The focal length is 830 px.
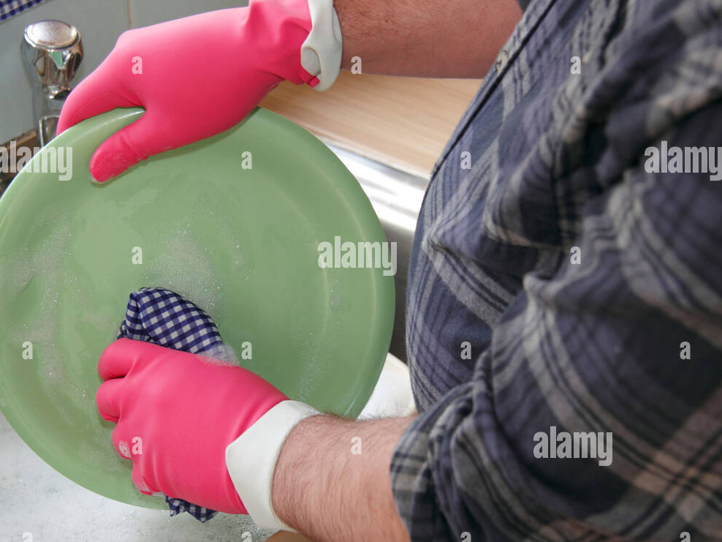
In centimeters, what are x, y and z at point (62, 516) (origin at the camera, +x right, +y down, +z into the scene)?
(-28, 23, 77)

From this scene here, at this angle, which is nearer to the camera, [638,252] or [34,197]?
[638,252]

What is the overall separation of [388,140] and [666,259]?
928 millimetres

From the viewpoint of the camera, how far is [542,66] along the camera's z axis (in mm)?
512

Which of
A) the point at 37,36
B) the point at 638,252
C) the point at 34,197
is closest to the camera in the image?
the point at 638,252

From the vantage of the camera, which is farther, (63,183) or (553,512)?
(63,183)

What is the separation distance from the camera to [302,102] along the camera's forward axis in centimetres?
131

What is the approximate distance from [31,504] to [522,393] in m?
0.56

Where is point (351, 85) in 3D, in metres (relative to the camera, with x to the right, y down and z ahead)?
(-0.02, -0.30, 1.37)

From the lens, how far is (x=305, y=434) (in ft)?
1.88

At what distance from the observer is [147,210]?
0.76 m

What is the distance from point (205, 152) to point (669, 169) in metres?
0.51

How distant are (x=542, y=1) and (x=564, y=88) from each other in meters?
0.16

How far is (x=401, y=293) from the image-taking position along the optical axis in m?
1.03

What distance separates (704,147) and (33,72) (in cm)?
70

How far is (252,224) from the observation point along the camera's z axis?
79 centimetres

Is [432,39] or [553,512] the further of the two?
[432,39]

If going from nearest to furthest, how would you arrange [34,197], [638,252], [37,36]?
[638,252] < [34,197] < [37,36]

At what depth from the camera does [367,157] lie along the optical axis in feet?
3.65

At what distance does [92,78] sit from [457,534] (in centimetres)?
48

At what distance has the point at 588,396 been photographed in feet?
1.22

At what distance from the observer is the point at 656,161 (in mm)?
346

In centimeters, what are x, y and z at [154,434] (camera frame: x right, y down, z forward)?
(-16, 12, 63)
